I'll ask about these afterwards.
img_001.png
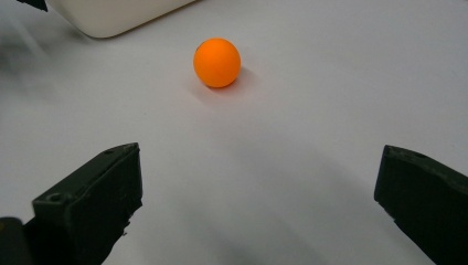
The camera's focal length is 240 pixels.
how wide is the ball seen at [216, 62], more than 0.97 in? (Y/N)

Y

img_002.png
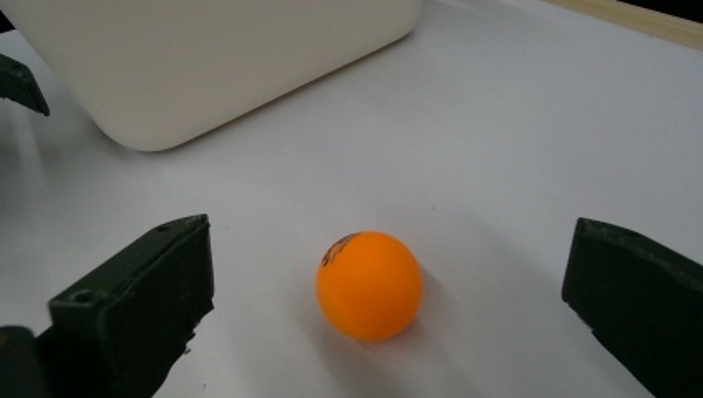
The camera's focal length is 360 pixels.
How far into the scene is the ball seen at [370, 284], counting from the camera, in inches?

4.8

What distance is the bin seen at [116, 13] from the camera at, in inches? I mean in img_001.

10.3

